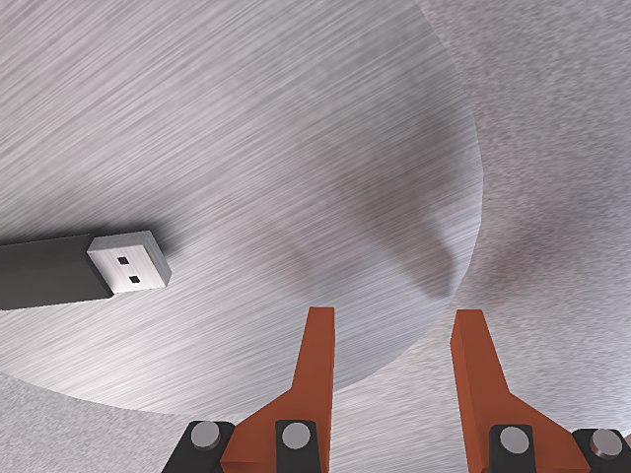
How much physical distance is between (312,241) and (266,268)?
0.042 ft

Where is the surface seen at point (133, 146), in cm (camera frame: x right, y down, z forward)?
(-3.2, -1.6, 9.8)

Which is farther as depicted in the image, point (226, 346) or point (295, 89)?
point (226, 346)

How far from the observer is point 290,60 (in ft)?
0.282

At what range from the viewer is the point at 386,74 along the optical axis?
8.6 cm

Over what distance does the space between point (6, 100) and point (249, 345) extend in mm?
73

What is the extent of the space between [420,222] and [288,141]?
3.1cm

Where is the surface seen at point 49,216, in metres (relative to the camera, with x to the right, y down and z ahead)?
(-0.053, -0.004, 0.110)

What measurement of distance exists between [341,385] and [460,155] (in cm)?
7.5

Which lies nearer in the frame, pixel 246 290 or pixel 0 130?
pixel 0 130

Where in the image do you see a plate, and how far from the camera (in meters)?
(346, 205), 0.104 meters

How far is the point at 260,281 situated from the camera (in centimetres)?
11.9

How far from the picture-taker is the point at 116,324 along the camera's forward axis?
0.131 m

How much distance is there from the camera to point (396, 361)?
135mm

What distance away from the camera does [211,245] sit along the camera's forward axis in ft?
0.370

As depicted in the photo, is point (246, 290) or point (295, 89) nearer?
point (295, 89)

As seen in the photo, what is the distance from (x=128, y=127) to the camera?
0.096 meters

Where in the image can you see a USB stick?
[62,270]

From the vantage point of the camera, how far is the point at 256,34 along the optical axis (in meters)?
0.084
